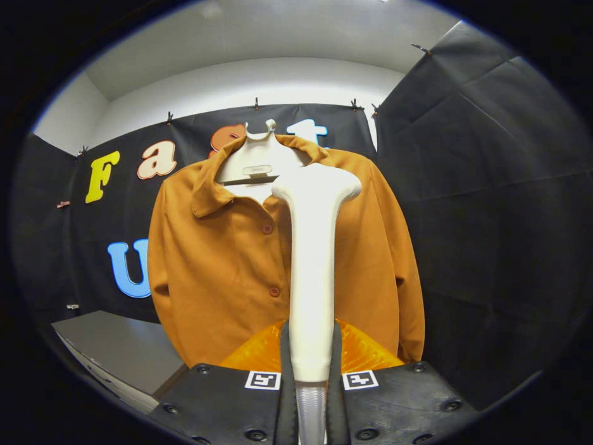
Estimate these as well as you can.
Prompt: Which is nearer to us in this shot, the white plastic garment steamer at pixel column 312, row 261 or the spot at column 366, row 114?
Response: the white plastic garment steamer at pixel column 312, row 261

Prompt: Camera-to-spot at column 354, row 354 range? No need to be exact.
Response: 8 cm

Prompt: From this vantage point, how far off is the spot at column 159, row 258? No need to be exact.
Response: 30 cm

Prompt: Where along the depth axis is the spot at column 165, row 245, counting from the camera? No need to be exact.
Response: 30 cm

